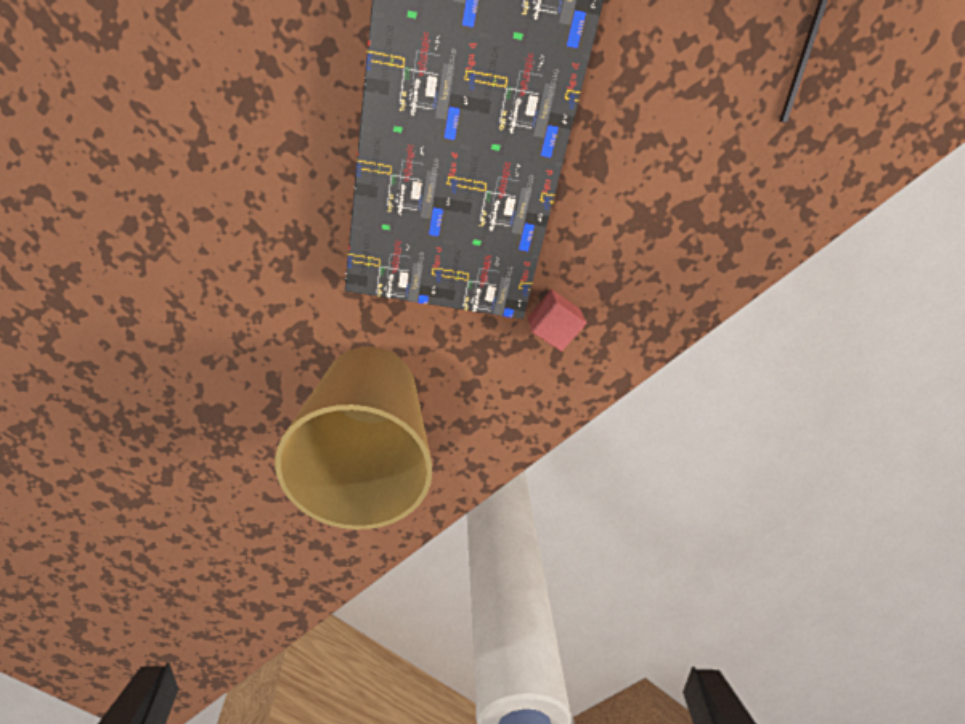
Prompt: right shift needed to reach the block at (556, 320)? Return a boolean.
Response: True

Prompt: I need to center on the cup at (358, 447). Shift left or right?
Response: left

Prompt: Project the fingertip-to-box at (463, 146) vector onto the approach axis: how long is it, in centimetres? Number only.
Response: 27.9

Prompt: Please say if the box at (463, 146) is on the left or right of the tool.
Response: right

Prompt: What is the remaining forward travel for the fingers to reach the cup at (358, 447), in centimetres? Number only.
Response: 26.4

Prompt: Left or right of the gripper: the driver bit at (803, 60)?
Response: right

